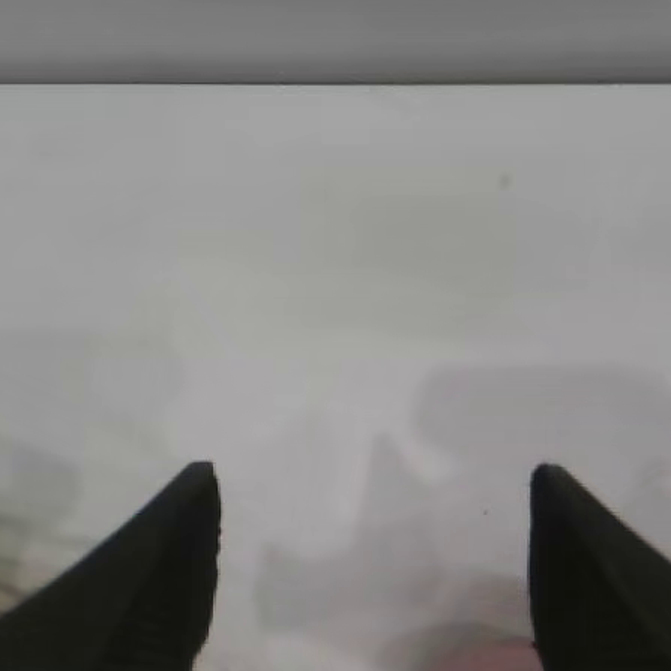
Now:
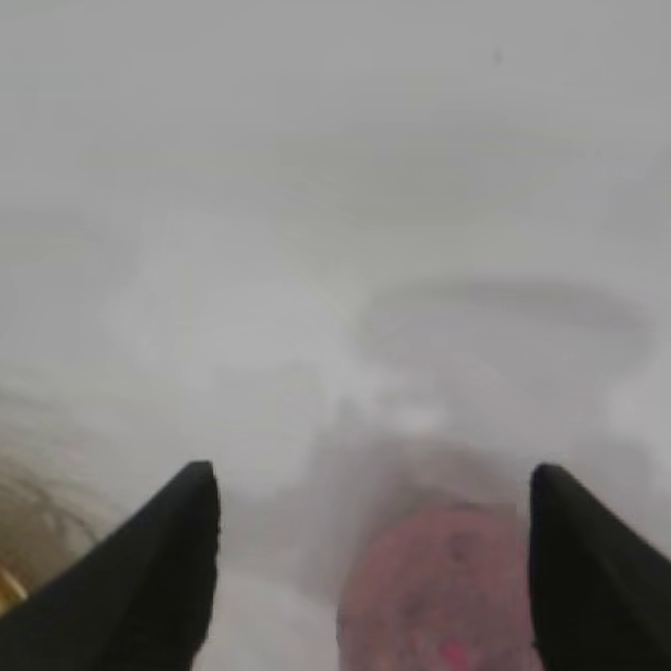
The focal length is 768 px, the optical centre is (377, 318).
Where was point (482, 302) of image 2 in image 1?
[519, 425]
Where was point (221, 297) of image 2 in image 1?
[268, 434]
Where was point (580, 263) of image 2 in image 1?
[610, 382]
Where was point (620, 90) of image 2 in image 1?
[632, 216]
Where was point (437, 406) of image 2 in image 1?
[483, 531]
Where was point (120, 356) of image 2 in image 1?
hidden
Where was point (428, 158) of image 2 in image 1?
[456, 290]
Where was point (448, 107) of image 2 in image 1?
[471, 241]
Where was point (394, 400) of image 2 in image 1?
[439, 527]
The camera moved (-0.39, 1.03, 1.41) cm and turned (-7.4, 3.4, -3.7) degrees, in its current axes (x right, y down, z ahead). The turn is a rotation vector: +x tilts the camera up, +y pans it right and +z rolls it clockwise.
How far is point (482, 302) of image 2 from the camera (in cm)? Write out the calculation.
Same point in image 1: (519, 425)
Lens distortion: small
Corrected for the turn = (519, 425) rotated by (7.4, -3.4, 3.7) degrees = (467, 332)
Disparity in y = 332 − 302 = 30 px
Pixels from centre = 332 − 318 = 14 px
Depth = (focal length × move down − pixels from centre × move ahead) / disparity = (768 × 1.03 − 14 × 1.41) / 30 = (791.04 − 19.74) / 30 = 771.3 / 30 = 25.7 cm
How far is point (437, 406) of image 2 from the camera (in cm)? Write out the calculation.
Same point in image 1: (483, 531)
Lens distortion: small
Corrected for the turn = (483, 531) rotated by (7.4, -3.4, 3.7) degrees = (424, 431)
Disparity in y = 431 − 406 = 25 px
Pixels from centre = 431 − 318 = 113 px
Depth = (focal length × move down − pixels from centre × move ahead) / disparity = (768 × 1.03 − 113 × 1.41) / 25 = (791.04 − 159.33) / 25 = 631.71 / 25 = 25.3 cm
